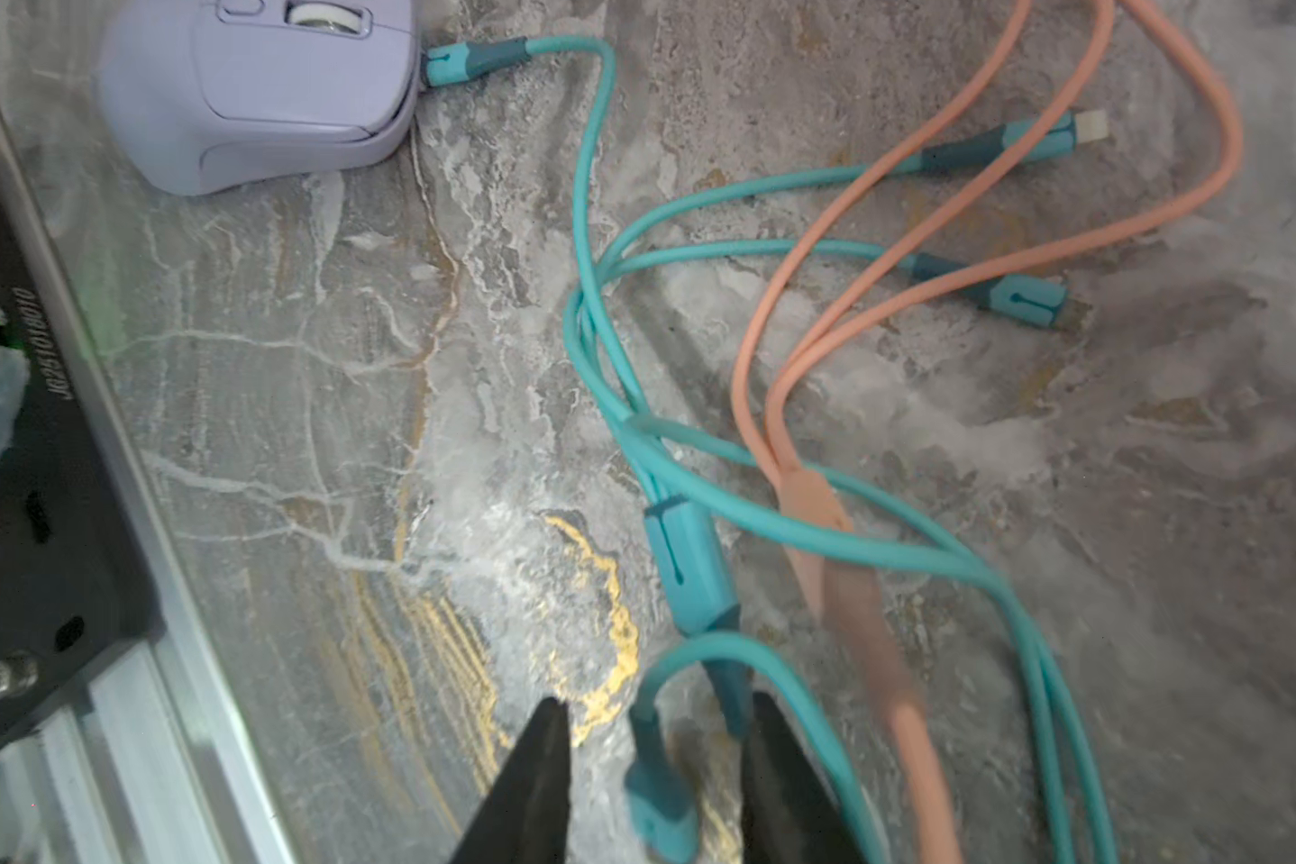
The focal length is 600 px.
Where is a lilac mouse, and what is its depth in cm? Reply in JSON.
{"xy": [259, 69], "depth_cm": 17.0}
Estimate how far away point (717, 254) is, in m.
0.156
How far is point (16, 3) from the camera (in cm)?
23.2
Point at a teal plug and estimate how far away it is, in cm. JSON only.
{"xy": [475, 59], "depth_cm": 17.6}
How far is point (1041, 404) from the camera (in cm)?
13.6
